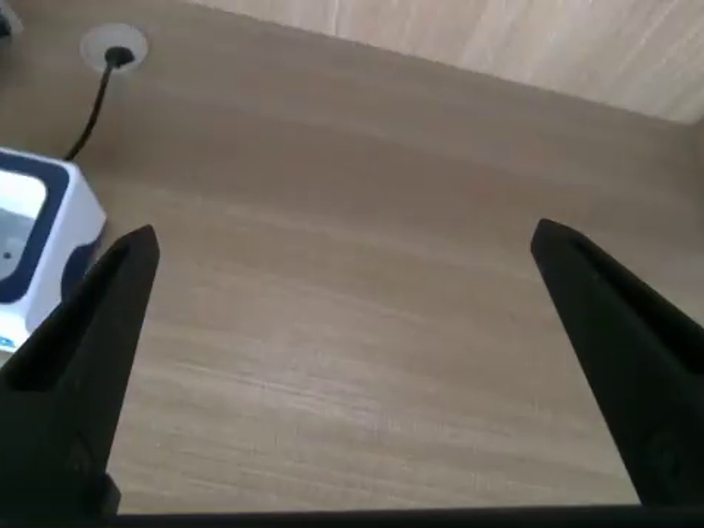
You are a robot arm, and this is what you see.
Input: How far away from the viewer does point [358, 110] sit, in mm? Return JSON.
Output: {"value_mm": 450}
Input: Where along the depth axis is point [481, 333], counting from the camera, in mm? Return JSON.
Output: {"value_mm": 383}
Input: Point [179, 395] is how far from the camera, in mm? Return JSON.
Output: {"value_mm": 304}
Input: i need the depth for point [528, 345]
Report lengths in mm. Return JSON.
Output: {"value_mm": 389}
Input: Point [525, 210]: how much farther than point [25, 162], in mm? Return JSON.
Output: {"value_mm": 179}
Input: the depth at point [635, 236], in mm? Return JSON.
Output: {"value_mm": 469}
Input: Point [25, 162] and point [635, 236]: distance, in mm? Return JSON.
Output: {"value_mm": 503}
